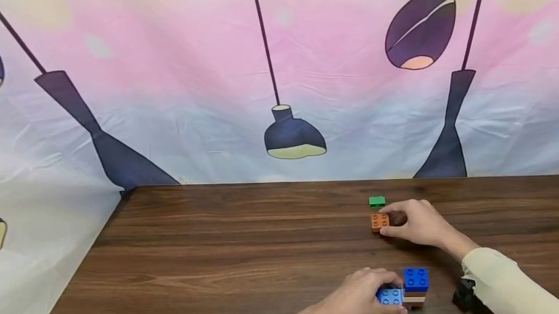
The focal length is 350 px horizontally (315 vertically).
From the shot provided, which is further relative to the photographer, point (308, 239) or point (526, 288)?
point (308, 239)

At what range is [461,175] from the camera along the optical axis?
0.683 meters

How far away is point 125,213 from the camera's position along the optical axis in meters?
0.774

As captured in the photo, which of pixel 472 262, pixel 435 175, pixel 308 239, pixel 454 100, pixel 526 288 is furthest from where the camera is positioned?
pixel 435 175

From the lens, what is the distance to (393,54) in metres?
0.493

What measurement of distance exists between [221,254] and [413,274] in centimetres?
35.1

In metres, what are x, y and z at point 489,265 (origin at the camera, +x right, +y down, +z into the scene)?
(0.278, 0.160, 0.405)

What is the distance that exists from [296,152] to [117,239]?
380mm

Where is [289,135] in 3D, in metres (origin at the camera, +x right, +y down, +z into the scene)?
(0.019, -0.042, 0.643)

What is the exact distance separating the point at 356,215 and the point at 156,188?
1.457ft

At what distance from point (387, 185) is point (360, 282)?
11.92 inches

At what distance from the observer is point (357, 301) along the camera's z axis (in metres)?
0.441

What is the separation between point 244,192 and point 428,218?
0.403 m

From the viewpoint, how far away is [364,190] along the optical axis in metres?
0.706

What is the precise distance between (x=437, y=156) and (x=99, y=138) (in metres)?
0.610

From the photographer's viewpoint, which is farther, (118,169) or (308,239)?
(118,169)

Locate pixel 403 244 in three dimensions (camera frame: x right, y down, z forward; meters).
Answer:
(0.219, 0.174, 0.582)

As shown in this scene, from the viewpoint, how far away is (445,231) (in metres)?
0.492

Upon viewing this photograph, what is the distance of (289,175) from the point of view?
758 mm

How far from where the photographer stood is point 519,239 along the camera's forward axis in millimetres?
539

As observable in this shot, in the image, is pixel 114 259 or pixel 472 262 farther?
pixel 114 259

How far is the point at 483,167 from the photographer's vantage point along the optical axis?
0.651 meters

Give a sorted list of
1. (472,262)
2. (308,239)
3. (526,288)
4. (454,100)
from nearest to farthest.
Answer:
(526,288), (472,262), (454,100), (308,239)
